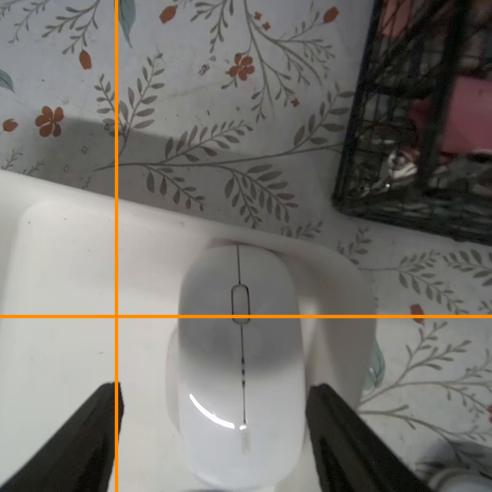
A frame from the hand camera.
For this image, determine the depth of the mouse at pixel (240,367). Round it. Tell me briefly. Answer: I'd estimate 0.11 m.
